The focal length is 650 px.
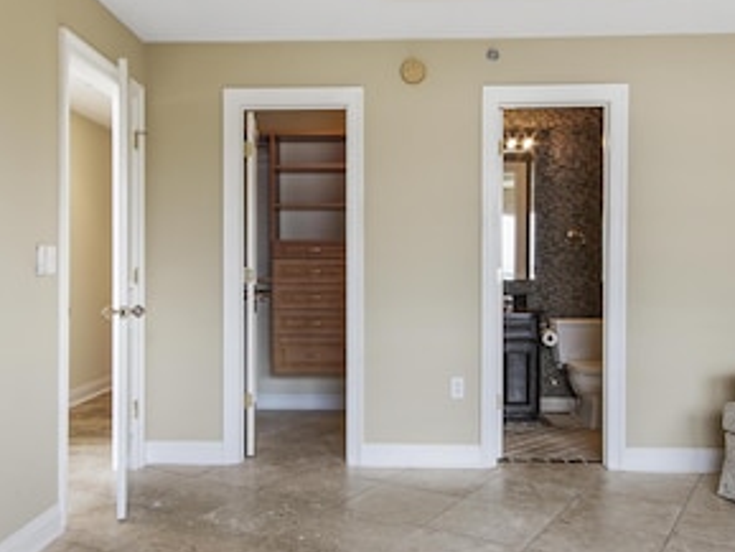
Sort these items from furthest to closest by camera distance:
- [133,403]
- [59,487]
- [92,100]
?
[92,100], [133,403], [59,487]

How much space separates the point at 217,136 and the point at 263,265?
1597 millimetres

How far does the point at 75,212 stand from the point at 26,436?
10.2 ft

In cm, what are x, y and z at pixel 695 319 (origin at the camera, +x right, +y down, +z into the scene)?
(181, 23, 366)

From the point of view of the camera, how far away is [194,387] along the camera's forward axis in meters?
3.84

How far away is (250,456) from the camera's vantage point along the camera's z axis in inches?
155

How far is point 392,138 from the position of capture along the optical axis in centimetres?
371

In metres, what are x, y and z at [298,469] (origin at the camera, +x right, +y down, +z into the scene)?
(-0.39, 1.07, 3.73)

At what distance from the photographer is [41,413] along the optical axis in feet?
8.86

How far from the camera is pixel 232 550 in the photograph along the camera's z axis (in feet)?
8.94

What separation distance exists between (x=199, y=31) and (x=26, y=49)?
123 centimetres

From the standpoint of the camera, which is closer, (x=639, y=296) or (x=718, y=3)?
(x=718, y=3)

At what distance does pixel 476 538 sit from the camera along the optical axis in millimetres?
2874

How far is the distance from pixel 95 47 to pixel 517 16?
2.10m

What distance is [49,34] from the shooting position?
2656 millimetres

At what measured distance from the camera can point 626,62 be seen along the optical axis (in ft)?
11.8

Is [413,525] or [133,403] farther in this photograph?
[133,403]

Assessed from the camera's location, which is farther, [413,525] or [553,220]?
[553,220]

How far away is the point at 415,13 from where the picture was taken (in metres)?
3.24

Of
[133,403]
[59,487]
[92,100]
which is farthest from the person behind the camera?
[92,100]

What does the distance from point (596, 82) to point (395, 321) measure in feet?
5.77

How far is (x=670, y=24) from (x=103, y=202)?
4.58 meters

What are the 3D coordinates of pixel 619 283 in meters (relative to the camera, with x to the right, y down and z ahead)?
(1.39, 0.03, 3.66)
